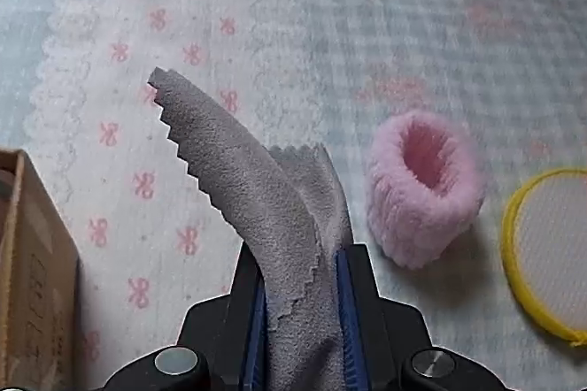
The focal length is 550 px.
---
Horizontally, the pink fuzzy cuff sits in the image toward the right.
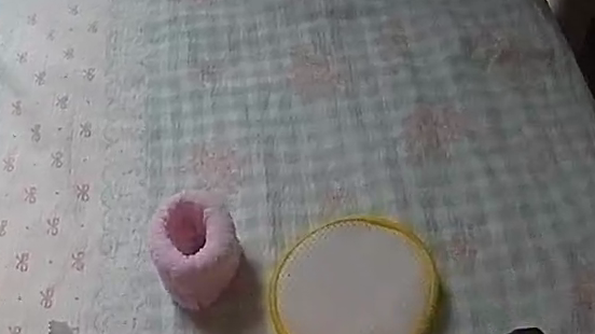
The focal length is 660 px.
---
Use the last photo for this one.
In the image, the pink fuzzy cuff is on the left.
